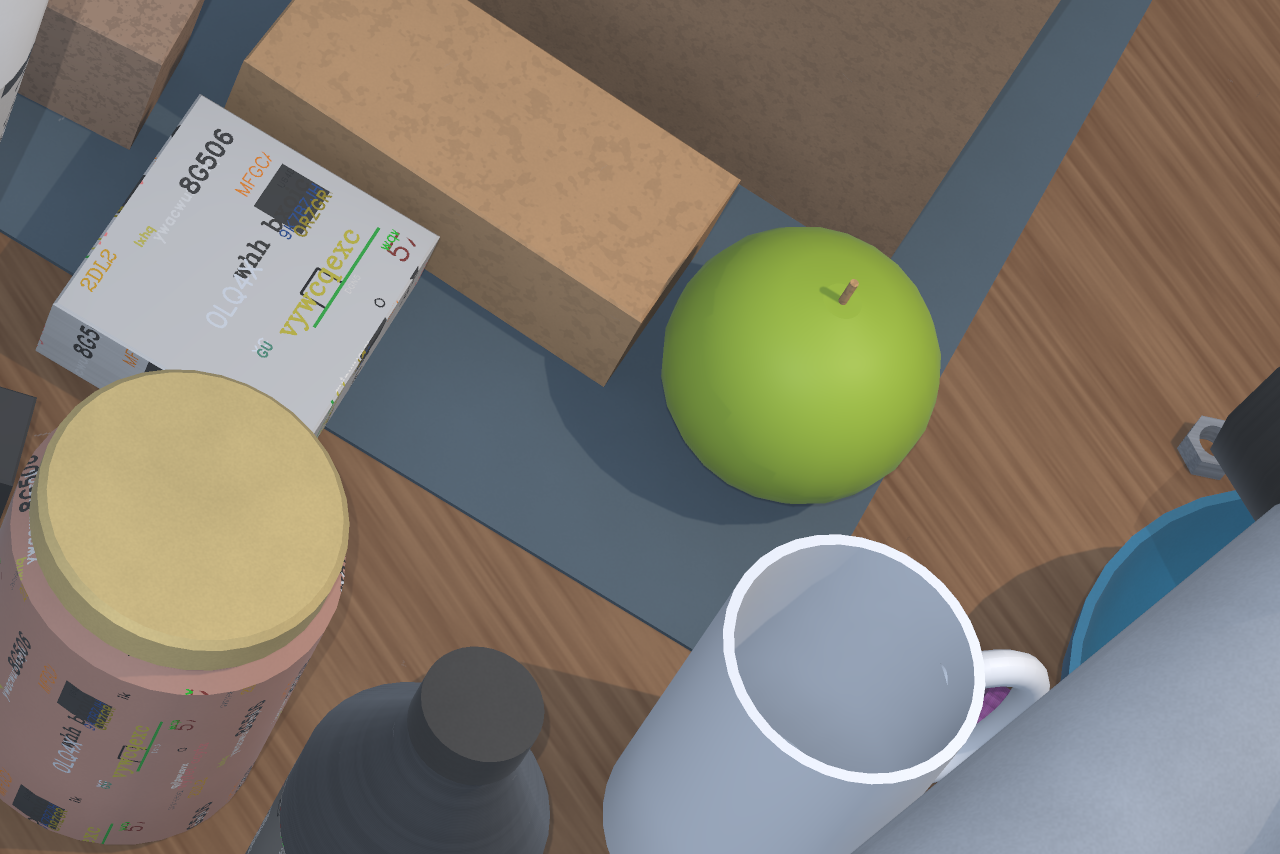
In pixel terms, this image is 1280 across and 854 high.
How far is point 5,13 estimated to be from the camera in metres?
1.168

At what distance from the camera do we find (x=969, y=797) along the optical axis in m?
0.833

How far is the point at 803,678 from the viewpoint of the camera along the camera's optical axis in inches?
52.11

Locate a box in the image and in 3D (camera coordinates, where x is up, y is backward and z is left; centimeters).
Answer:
(239, 271), at (4.3, -134.3, 11.2)

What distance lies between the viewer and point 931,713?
1282mm

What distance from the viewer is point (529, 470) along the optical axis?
4.501 feet

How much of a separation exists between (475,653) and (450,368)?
26.0cm

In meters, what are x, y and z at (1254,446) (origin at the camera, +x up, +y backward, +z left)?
(-0.004, -0.887, -0.114)

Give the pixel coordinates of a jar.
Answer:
(160,602)

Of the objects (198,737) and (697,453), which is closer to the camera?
(198,737)

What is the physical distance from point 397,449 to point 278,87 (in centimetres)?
10.8

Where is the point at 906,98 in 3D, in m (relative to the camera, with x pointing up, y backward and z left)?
(0.094, -1.378, -0.077)

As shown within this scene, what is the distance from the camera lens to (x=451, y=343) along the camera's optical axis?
1.385 m

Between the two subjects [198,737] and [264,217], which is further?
[264,217]

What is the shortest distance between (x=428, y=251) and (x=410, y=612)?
0.105 meters

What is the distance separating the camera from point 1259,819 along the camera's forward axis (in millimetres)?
837

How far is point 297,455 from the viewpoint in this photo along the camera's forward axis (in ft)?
3.986

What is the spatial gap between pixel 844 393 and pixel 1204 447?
0.526 feet

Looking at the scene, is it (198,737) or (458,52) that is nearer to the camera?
(198,737)
